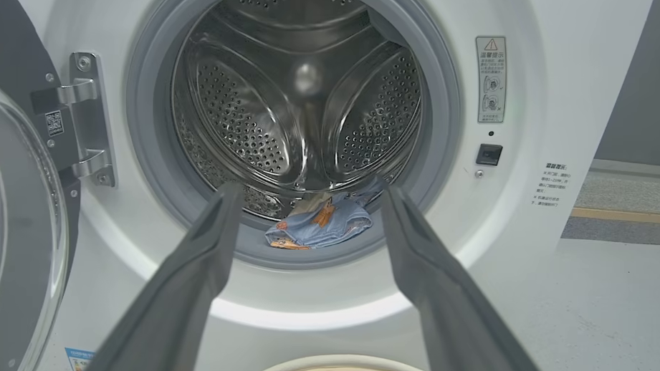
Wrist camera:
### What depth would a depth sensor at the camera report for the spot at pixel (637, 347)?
Roughly 0.842m.

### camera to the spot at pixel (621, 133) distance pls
It's roughly 1.498m from the lens.

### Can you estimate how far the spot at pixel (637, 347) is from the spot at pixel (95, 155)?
Around 1.199m.

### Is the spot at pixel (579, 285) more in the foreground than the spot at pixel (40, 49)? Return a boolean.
False

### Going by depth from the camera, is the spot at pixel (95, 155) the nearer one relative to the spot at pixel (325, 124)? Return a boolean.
True

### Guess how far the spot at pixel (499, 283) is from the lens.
Its depth is about 0.439m.

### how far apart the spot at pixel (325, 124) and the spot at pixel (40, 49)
Around 0.542m, point to point.

